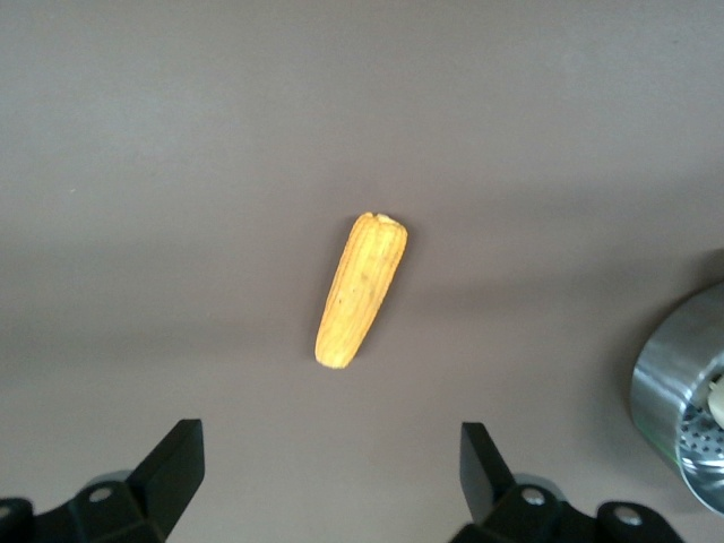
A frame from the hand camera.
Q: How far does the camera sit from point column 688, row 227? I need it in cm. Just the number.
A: 41.9
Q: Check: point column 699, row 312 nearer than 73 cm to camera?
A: yes
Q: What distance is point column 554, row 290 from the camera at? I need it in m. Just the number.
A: 0.439
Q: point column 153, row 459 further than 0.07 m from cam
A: yes
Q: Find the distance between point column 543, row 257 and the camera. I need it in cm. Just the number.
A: 42.9
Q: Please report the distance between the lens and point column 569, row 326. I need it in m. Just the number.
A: 0.450
